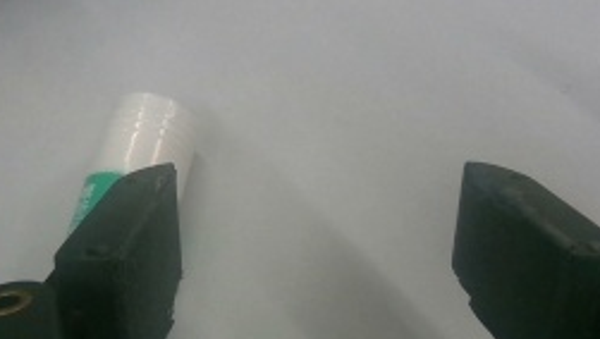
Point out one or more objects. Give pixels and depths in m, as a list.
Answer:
- glue stick [147,139]: 0.138 m

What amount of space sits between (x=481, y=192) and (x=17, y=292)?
0.08 m

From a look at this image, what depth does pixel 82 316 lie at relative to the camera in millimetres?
68

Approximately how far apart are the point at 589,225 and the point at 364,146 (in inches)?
3.41

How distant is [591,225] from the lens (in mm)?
78

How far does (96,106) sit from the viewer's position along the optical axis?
0.17m

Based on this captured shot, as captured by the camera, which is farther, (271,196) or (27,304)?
(271,196)

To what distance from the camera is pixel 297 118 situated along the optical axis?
0.546 ft

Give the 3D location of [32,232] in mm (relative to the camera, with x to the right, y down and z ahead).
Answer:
(-79, 19, 149)

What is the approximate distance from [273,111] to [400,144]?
4.1 cm

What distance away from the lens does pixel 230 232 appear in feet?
0.48

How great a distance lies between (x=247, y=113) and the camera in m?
0.17

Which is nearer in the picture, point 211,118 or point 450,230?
point 450,230

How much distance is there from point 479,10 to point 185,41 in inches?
4.08

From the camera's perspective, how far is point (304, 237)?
0.478 feet

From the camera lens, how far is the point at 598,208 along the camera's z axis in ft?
0.48

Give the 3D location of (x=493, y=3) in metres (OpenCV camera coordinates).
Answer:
(0.068, -0.058, 0.189)

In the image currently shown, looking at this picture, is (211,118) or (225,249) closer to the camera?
(225,249)
